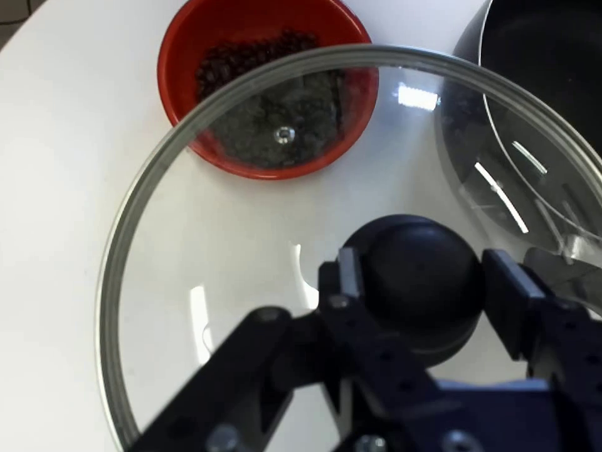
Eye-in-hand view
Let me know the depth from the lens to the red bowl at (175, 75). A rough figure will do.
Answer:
That's 35 cm.
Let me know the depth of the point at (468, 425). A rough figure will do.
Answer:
That's 8 cm.
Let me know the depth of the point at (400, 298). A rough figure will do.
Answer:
That's 15 cm.
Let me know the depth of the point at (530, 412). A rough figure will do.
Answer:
That's 9 cm.
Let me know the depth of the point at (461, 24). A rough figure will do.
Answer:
That's 41 cm.
